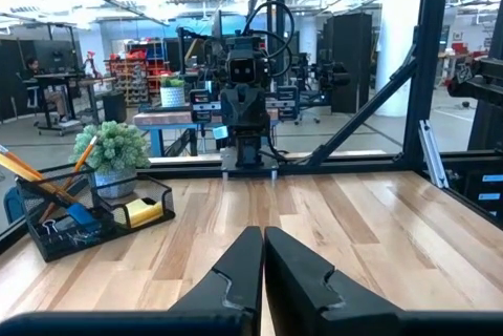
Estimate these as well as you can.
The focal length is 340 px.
Q1. Would you say the organizer at (65, 238) is wider than 20 cm? Answer yes or no.
A1. no

Q2. Camera distance of the blue eraser at (78, 211) (cm)? Number only.
A2. 52.2

Q3. How far apart, point to point, are the organizer at (65, 238) and the blue eraser at (78, 211) (cm)? Number only.
A3. 5.0

Q4. What's the range from the camera to the organizer at (65, 238) (cm)? Number only.
A4. 48.8

